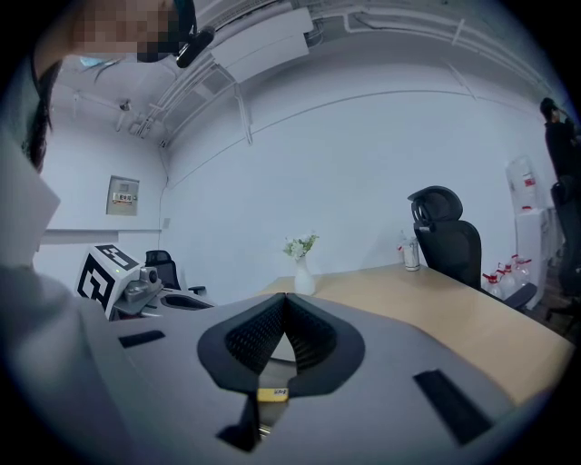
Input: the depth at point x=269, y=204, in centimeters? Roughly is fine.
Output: Approximately 110 centimeters.
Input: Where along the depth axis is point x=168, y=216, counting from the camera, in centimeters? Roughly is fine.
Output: Depth: 170 centimeters.
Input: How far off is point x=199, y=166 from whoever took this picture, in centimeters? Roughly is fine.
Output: That's 145 centimeters.
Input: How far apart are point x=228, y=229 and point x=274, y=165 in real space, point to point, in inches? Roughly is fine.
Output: roughly 28 inches
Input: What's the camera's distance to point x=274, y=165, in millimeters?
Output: It's roughly 1084 millimeters from the lens.
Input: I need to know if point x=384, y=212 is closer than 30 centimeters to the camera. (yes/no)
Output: no
